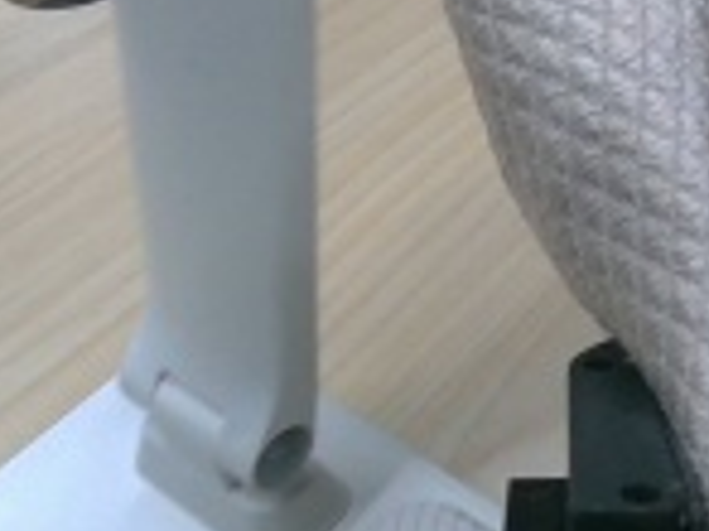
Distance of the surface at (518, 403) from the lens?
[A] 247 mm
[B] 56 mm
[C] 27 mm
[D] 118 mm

[A]

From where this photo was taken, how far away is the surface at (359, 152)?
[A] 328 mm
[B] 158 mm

[A]

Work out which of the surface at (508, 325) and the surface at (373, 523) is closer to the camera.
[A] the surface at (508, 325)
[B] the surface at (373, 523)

[B]

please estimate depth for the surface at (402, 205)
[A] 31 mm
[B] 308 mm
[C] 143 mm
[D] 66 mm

[B]

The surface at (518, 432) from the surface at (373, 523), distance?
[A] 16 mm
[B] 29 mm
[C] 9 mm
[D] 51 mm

[D]

